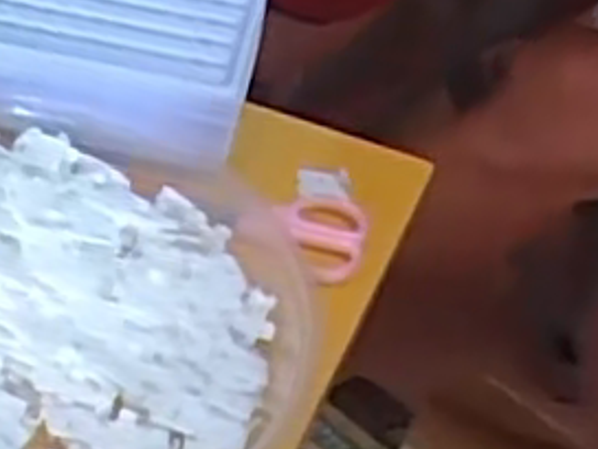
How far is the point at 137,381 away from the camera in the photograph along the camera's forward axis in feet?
1.588

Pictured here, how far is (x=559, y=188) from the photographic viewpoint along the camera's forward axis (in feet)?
3.253

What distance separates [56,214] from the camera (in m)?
0.531

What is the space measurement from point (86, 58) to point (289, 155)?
112 millimetres

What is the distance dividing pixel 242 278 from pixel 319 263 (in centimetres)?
4.7

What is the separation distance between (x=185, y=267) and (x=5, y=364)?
84mm

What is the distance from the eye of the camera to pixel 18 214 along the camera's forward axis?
52.5 cm

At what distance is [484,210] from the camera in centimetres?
99.7

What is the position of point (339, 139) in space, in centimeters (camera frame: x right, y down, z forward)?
(1.8, -3.8, 64.5)

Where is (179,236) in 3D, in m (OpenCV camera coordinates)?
(-0.046, 0.005, 0.541)

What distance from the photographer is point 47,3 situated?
1.985 feet

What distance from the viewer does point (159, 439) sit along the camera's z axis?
470mm

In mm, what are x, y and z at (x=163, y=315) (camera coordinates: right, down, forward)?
(-49, 33, 509)

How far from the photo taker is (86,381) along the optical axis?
0.479 metres

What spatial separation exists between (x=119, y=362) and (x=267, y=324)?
56 millimetres

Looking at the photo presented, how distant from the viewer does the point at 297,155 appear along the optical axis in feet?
2.121
